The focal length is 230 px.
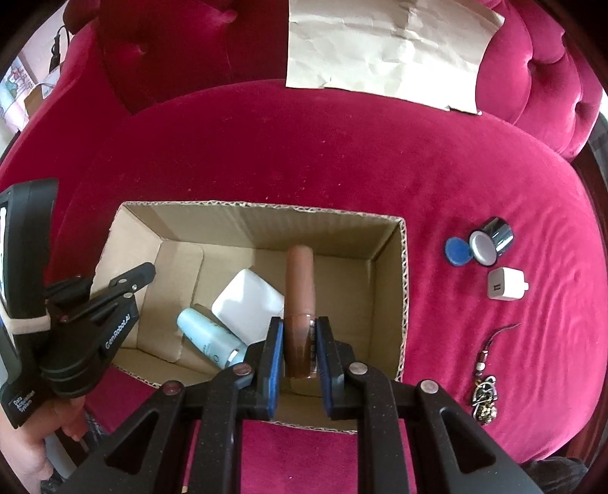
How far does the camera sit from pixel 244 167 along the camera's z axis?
0.230 metres

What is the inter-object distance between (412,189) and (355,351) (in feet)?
0.524

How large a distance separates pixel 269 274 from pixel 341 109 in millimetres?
224

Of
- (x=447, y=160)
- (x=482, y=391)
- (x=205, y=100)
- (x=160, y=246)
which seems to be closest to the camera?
(x=482, y=391)

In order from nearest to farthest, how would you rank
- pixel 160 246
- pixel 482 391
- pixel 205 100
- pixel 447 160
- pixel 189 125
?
pixel 482 391
pixel 160 246
pixel 447 160
pixel 189 125
pixel 205 100

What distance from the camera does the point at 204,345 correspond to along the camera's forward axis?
0.146 meters

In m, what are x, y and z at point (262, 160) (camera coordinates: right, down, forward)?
(-0.043, -0.091, 0.231)

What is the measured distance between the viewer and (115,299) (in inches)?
4.42

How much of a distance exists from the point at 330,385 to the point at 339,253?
4.69 inches

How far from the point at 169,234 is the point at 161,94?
37.4 cm

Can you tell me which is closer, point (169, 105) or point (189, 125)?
point (189, 125)

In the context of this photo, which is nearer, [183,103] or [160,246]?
[160,246]

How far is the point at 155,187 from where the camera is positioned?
23.3 centimetres

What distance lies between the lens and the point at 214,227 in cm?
16.5

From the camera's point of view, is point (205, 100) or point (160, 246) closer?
point (160, 246)

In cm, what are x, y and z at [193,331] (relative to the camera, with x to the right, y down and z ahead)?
(-8.1, 6.1, 15.1)

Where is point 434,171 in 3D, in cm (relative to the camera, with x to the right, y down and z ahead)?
(14.1, -8.5, 21.6)

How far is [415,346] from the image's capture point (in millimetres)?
160

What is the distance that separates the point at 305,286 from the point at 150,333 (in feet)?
0.523

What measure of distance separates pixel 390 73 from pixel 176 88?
1.256 feet

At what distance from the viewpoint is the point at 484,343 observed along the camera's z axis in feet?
0.501

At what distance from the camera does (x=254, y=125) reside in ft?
0.838

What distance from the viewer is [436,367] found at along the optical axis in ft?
0.498
